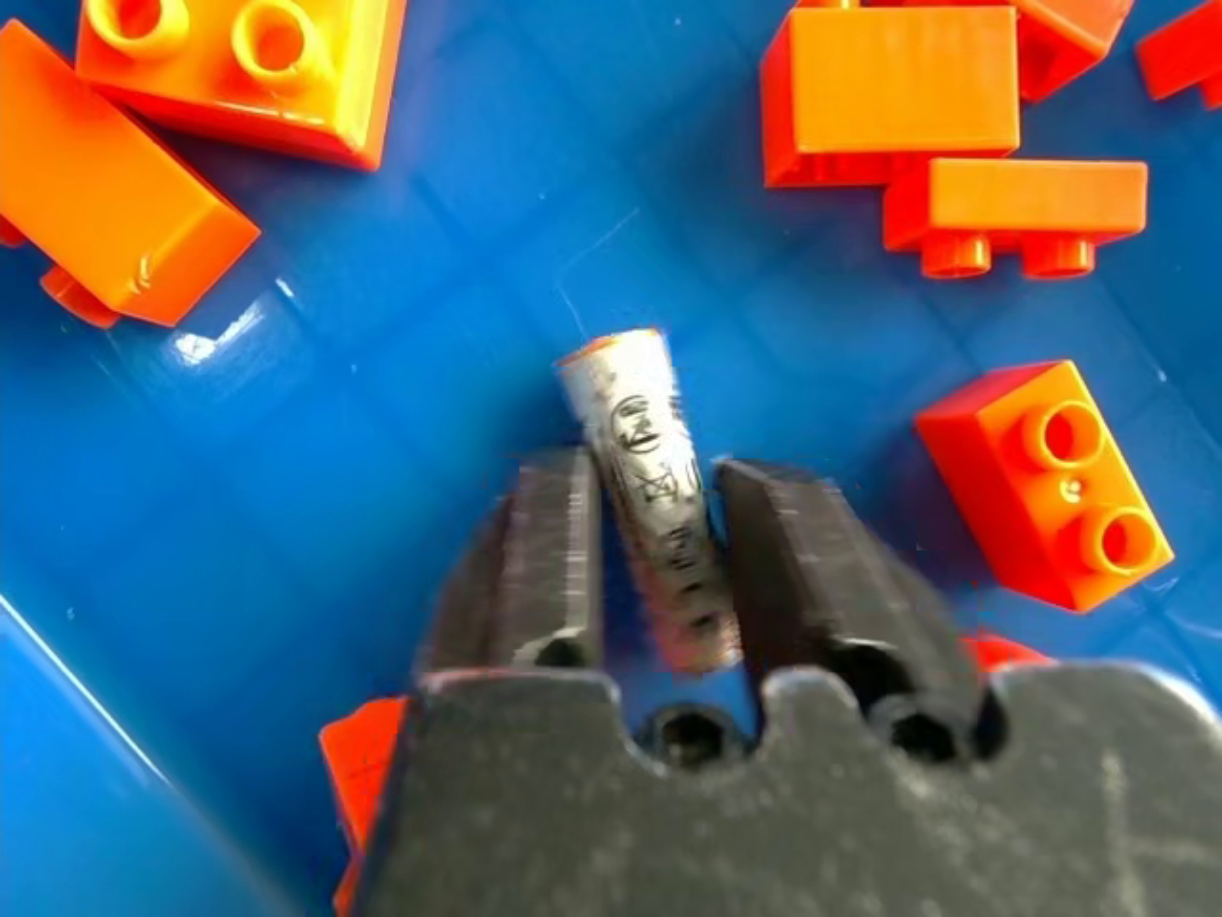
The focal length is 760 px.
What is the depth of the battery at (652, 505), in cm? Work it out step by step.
Real size ≈ 4.8 cm
Edge pixels: (606, 337), (698, 672)
Apparent size = sqrt((698 - 606)^2 + (672 - 337)^2) = 347 px
Depth = focal length * real size / apparent size = 760 * 4.8 / 347 = 10.5 cm
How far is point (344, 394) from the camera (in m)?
0.109
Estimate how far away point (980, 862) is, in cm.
4.5
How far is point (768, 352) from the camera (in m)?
0.115
